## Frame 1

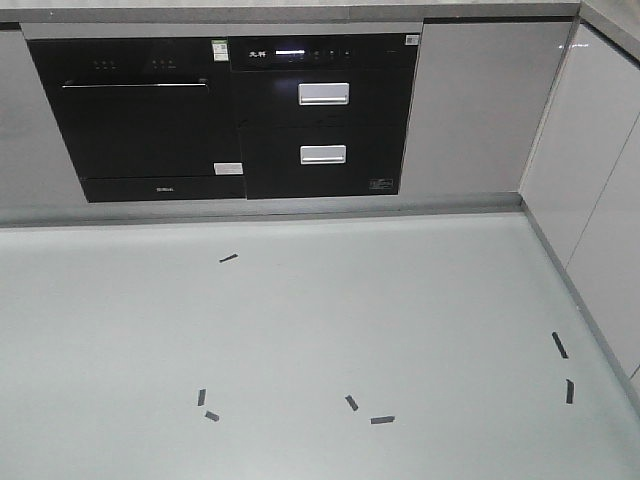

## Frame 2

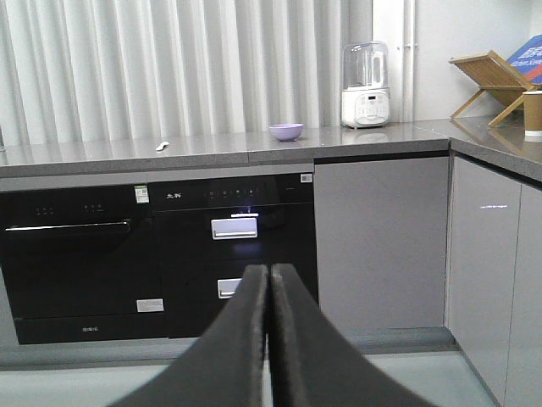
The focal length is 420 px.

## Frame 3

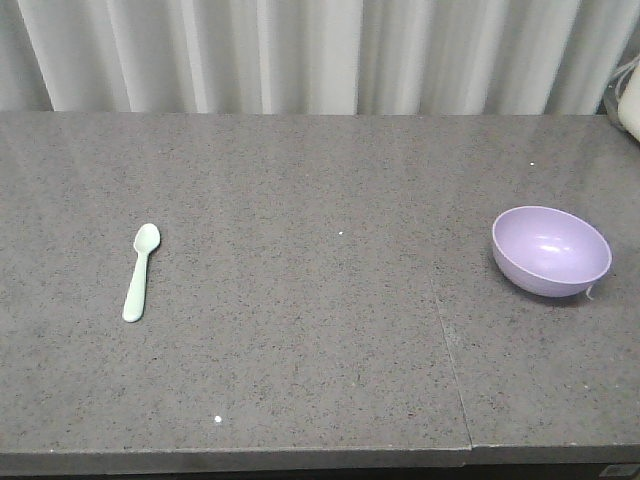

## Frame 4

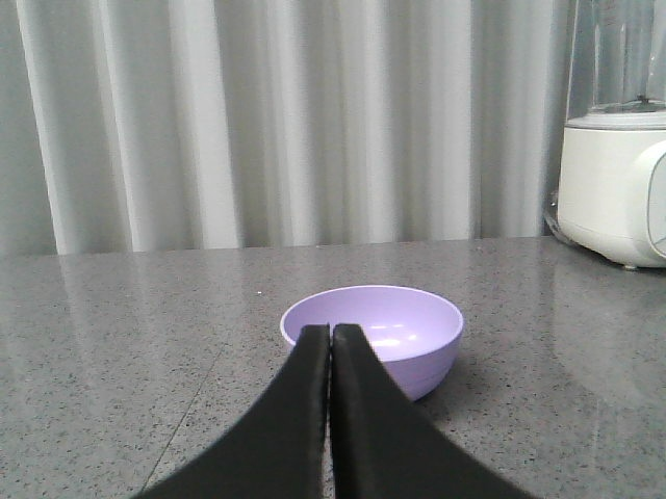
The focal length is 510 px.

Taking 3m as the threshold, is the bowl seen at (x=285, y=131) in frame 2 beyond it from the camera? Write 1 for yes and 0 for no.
0
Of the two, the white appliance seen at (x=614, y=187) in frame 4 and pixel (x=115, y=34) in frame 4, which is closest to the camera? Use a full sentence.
Between the white appliance seen at (x=614, y=187) in frame 4 and pixel (x=115, y=34) in frame 4, the one more in the foreground is the white appliance seen at (x=614, y=187) in frame 4.
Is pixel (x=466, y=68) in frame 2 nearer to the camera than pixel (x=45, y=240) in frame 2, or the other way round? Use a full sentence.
Comparing pixel (x=45, y=240) in frame 2 with pixel (x=466, y=68) in frame 2, the nearer to the camera is pixel (x=45, y=240) in frame 2.
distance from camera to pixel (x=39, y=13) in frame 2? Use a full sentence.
The distance between the lens and pixel (x=39, y=13) in frame 2 is 1.93m.
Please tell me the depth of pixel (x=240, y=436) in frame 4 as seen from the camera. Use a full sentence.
The estimated depth of pixel (x=240, y=436) in frame 4 from the camera is 0.07m.
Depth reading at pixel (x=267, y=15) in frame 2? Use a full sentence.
The camera sees pixel (x=267, y=15) in frame 2 at a depth of 1.93m.
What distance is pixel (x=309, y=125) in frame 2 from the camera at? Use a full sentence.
The distance between the camera and pixel (x=309, y=125) in frame 2 comes out to 2.04m.
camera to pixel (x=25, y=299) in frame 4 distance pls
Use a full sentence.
Pixel (x=25, y=299) in frame 4 has a depth from the camera of 0.63m.
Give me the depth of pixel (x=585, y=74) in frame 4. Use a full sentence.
The camera sees pixel (x=585, y=74) in frame 4 at a depth of 0.68m.
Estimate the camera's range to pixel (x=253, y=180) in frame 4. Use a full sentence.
Measured from the camera, pixel (x=253, y=180) in frame 4 is 0.80m away.
